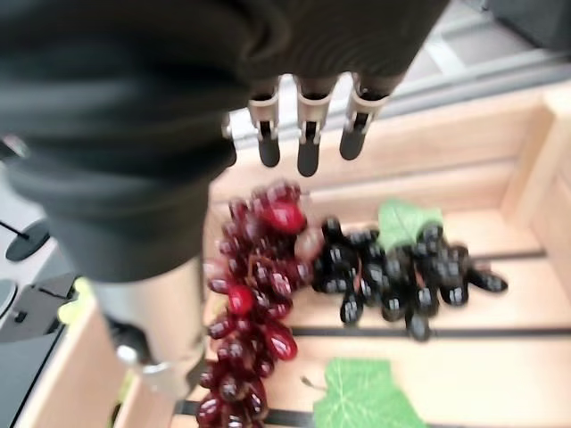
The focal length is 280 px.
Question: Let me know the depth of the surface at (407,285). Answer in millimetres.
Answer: 236 mm

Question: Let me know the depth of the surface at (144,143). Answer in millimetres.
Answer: 49 mm

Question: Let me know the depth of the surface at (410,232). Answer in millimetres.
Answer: 256 mm

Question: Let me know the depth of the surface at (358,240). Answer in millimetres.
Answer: 265 mm

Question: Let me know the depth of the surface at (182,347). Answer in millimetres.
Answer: 81 mm

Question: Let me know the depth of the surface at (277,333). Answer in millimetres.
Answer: 229 mm

